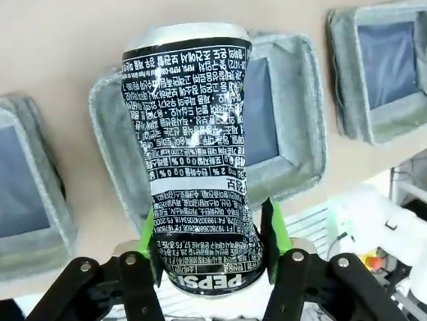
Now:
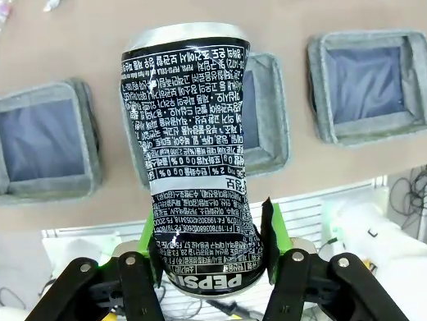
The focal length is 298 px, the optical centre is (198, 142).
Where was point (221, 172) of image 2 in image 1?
moved
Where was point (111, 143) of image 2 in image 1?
[81, 179]
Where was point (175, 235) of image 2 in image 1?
moved
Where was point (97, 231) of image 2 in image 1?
hidden
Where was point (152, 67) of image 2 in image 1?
moved
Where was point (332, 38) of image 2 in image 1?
[363, 13]
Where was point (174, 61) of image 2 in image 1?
moved
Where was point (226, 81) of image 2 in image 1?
moved
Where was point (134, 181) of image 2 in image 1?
[120, 224]
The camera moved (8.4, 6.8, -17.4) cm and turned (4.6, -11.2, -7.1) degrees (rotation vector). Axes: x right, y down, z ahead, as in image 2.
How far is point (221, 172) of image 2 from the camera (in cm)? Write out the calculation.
Match in image 1: it moved, so can't triangulate
Depth ≈ 9.9 cm
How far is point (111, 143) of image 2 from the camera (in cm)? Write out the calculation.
Match in image 1: (81, 179)
Lens distortion: too large to triangulate
Depth ≈ 59.1 cm
